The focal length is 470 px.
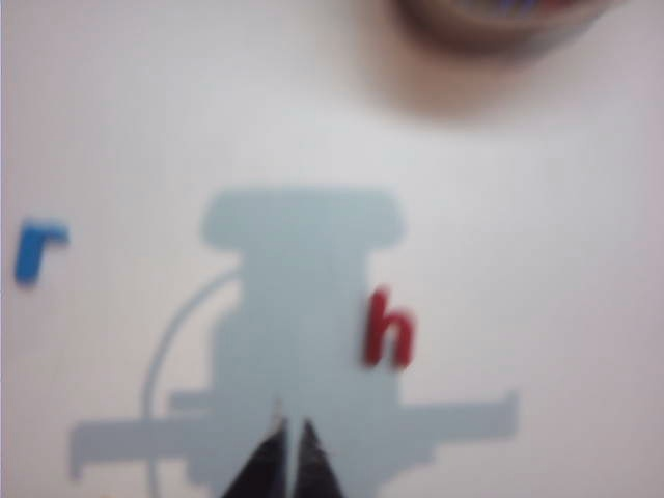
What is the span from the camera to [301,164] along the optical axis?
20.9 cm

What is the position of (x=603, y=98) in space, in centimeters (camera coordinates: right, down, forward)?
(12.9, -7.2, 23.0)

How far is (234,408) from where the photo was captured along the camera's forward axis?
0.20 metres

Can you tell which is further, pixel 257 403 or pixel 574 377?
pixel 574 377

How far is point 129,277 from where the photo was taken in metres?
0.20

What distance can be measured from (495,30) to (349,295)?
5.16 inches

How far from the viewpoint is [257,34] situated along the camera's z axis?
0.21m

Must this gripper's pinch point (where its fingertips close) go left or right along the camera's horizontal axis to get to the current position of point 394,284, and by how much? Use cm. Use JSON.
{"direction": "right", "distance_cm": 3.4}

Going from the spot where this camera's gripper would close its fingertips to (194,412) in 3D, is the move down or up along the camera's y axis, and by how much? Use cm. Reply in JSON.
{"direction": "down", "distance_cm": 3.1}

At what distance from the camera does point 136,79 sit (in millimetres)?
201

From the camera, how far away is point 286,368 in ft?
0.66

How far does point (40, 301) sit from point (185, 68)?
4.45 inches

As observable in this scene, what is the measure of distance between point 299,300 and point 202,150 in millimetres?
77

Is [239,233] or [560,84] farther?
[560,84]

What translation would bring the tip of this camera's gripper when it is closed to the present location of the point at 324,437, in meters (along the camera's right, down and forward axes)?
(0.003, 0.044, 0.106)

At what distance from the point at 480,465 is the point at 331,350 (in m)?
0.08

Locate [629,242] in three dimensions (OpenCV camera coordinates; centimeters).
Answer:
(14.0, -0.3, 22.8)

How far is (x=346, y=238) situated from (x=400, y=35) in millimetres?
97

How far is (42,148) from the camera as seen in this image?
0.20m

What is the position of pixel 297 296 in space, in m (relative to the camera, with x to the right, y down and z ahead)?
(-0.018, 0.021, 0.205)

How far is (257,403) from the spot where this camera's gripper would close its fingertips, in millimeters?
110

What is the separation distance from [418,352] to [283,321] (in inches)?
2.43

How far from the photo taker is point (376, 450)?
20.4 centimetres

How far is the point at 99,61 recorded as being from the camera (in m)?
0.20
